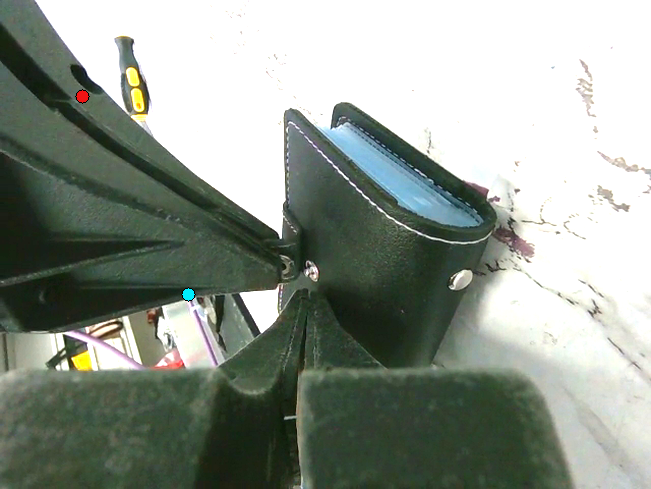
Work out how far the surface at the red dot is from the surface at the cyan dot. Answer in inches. Around 2.6 inches.
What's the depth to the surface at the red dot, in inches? Around 4.1 inches.
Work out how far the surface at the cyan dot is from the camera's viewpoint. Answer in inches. Around 5.2 inches.
